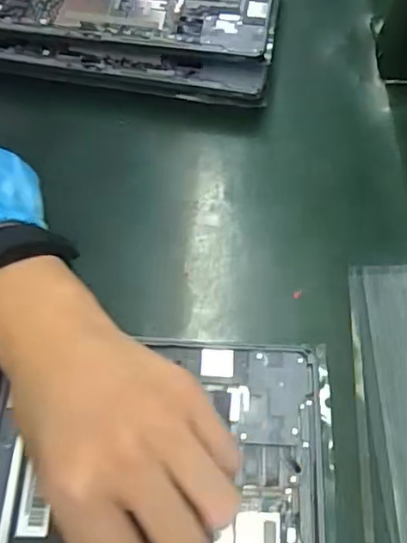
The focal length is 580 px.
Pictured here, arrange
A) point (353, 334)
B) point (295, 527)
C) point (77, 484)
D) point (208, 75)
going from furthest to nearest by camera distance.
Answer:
point (208, 75) > point (353, 334) > point (295, 527) > point (77, 484)

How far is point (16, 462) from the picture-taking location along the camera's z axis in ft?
0.98

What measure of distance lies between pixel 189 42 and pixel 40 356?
0.28 m

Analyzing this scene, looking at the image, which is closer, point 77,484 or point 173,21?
point 77,484

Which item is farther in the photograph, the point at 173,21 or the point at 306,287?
the point at 173,21

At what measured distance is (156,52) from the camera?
17.32 inches

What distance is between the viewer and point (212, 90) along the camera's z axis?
1.435 feet

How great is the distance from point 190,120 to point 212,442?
0.891ft

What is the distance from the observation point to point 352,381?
0.38m

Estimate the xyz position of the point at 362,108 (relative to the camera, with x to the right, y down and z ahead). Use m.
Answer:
(0.130, -0.133, 0.461)

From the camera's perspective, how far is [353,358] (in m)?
0.38

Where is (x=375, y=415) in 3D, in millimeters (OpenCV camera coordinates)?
(107, 88, 368)

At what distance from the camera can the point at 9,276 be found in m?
0.30

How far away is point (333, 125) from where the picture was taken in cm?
45.5

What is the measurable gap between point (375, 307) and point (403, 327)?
22mm

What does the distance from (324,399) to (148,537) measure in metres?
0.12

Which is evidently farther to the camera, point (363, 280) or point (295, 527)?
point (363, 280)

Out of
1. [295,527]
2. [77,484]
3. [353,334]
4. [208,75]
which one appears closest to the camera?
[77,484]

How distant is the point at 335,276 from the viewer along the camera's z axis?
402 millimetres

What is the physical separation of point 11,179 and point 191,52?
18.1cm

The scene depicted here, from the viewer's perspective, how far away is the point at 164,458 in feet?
0.76

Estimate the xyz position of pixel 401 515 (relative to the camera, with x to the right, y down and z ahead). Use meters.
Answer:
(0.114, 0.139, 0.347)

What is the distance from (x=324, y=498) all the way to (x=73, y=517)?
12.8 cm
